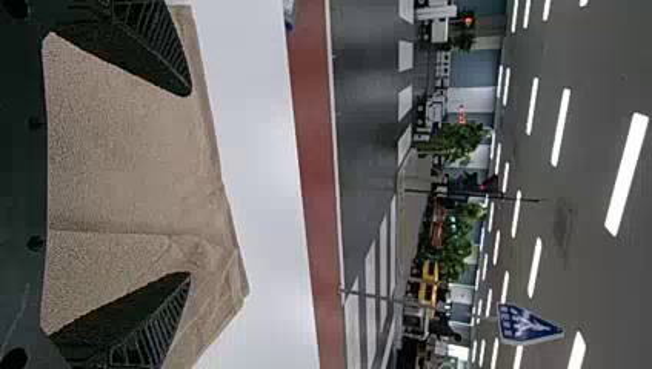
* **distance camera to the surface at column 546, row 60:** 22 feet.
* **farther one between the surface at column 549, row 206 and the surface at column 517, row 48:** The surface at column 517, row 48.
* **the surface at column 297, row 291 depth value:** 2 feet.
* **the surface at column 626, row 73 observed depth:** 11 feet.
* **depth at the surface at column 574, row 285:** 15 feet.
